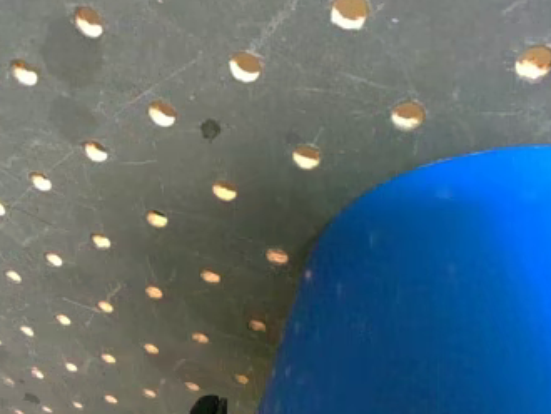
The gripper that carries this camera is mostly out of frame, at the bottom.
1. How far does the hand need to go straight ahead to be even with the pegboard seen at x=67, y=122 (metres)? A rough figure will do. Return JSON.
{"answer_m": 0.03}
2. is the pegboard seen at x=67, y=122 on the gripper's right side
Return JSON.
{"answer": false}
